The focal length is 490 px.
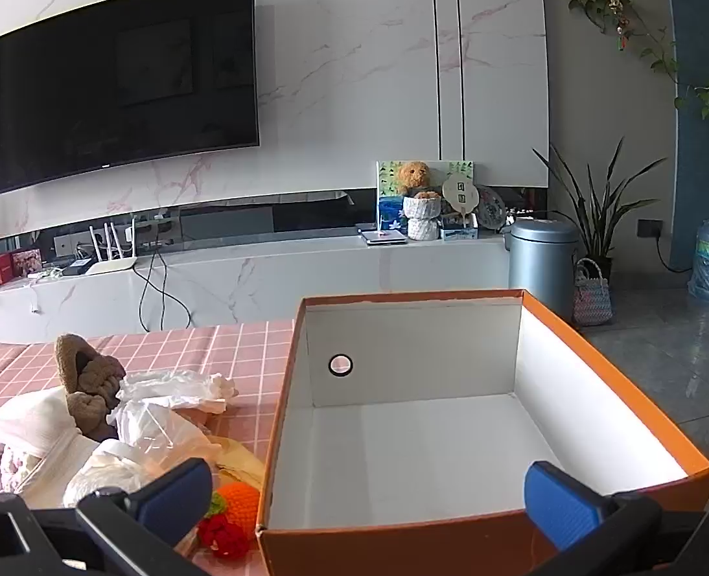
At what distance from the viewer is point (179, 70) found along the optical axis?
1589 millimetres

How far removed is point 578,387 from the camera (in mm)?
319

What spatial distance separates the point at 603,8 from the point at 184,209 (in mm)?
2044

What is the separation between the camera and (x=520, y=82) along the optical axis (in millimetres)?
1814

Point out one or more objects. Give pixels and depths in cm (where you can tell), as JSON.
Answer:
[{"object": "crocheted orange-and-red toy", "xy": [231, 515], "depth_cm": 28.2}, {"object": "orange box", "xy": [612, 376]}]

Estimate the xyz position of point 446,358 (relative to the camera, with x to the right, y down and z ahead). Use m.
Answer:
(0.085, 0.065, 0.444)

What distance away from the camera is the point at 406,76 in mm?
1776

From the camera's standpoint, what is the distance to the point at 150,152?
65.39 inches

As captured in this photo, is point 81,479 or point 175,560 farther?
point 81,479

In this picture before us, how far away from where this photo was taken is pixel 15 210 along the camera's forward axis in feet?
5.676

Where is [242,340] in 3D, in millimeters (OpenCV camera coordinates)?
(-154, 70, 652)

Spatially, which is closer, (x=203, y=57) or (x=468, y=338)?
(x=468, y=338)

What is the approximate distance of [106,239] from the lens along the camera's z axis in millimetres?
1774

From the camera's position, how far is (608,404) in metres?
0.272

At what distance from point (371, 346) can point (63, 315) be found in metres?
1.620

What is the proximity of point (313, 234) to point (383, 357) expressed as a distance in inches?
58.68

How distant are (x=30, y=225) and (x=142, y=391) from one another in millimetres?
1859
